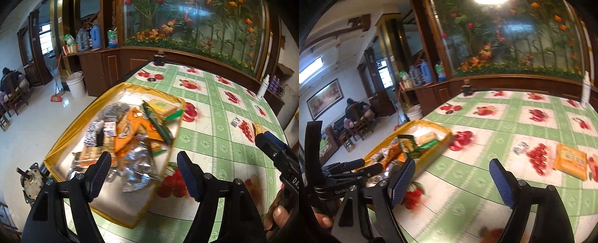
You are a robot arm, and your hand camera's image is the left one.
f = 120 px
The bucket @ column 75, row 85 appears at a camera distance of 152 cm.
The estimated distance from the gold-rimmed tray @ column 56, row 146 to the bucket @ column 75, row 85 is 175 cm.
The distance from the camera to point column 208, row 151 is 21 cm.
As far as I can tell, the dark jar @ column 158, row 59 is 55 cm from the camera.
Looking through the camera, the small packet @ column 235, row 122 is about 28 cm away.
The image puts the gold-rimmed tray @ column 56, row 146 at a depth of 17 cm.
